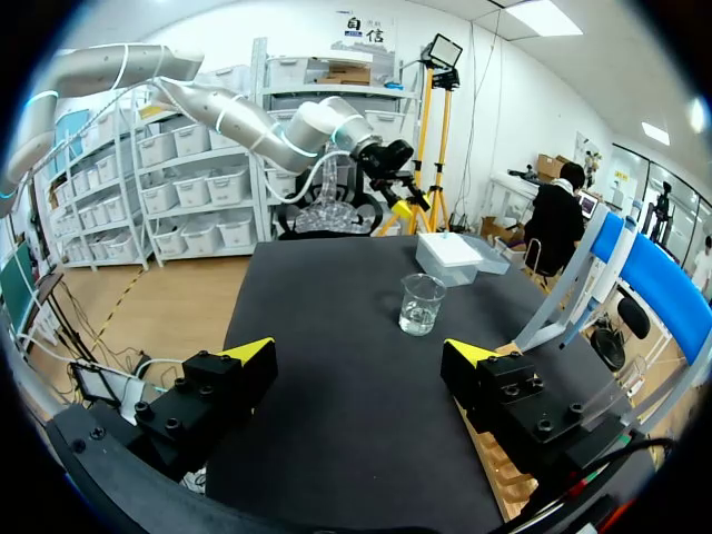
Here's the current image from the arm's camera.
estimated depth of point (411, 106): 1.6 m
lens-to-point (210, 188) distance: 1.4 m
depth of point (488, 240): 2.3 m
